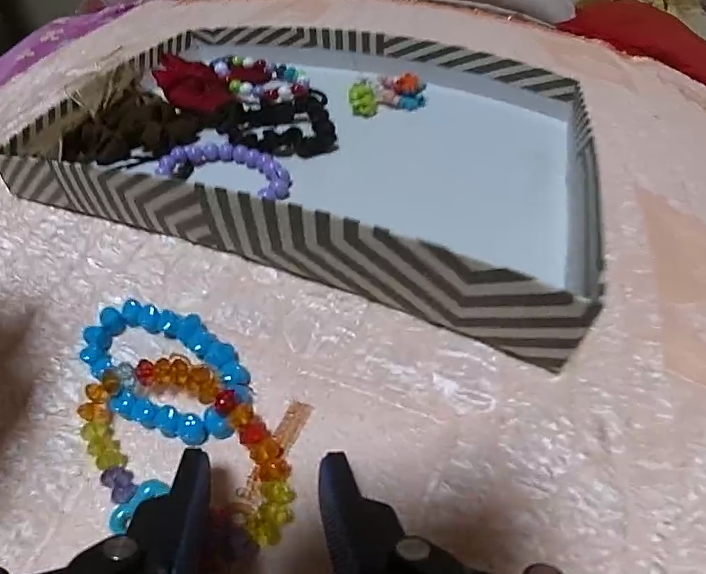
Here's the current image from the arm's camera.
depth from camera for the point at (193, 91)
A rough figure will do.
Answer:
26 centimetres
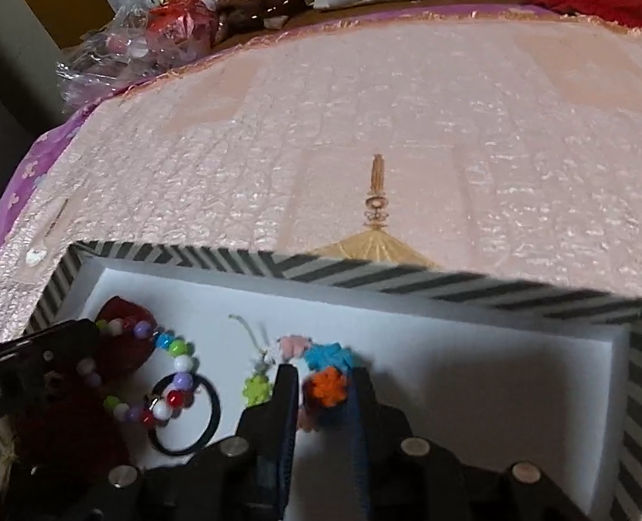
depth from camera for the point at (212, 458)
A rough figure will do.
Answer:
7 centimetres
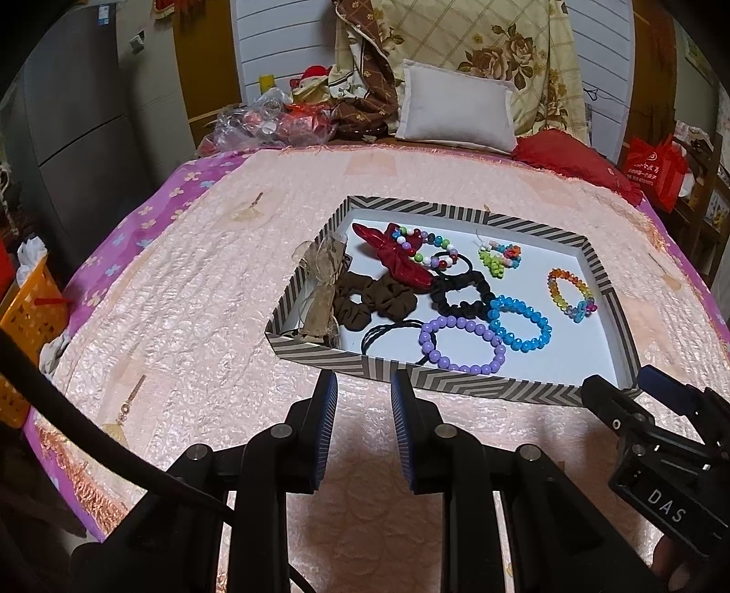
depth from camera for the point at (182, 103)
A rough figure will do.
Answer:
89 centimetres
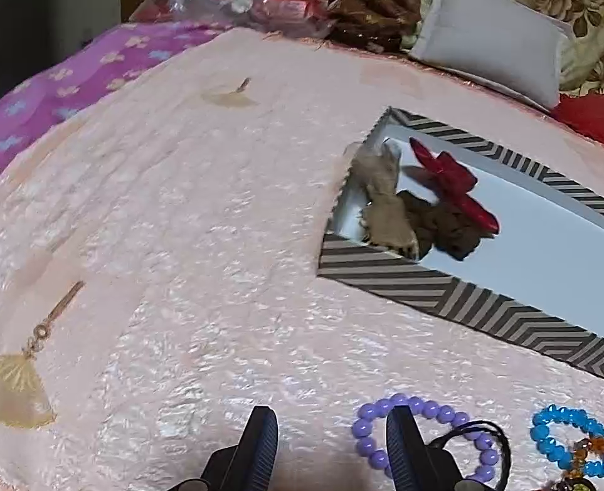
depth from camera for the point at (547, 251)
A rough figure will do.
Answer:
30 centimetres
